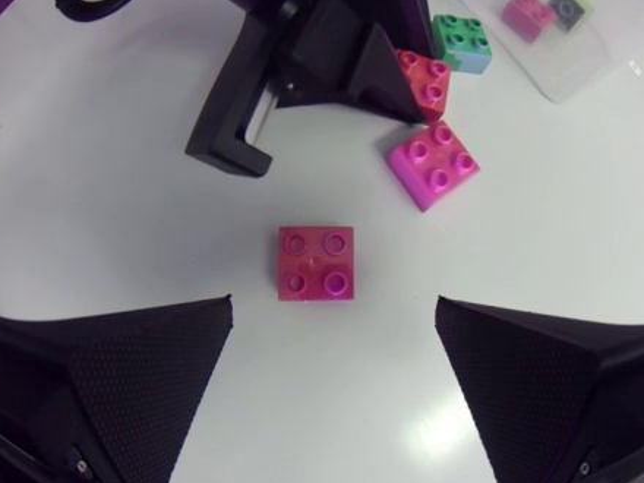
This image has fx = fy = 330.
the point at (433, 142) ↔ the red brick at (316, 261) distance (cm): 8
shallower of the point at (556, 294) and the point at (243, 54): point at (243, 54)
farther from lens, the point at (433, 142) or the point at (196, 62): point at (196, 62)
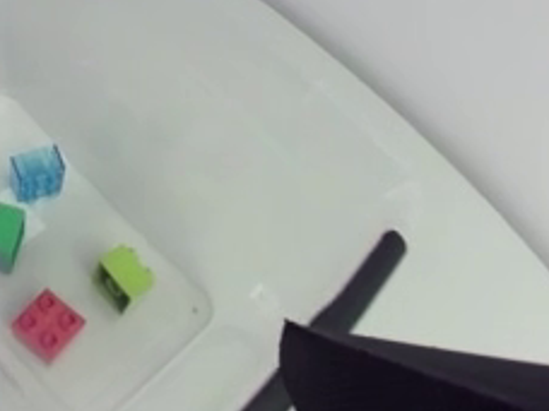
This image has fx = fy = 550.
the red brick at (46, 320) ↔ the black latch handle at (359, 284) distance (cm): 19
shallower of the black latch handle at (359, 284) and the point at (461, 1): black latch handle at (359, 284)
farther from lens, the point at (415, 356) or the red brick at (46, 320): red brick at (46, 320)
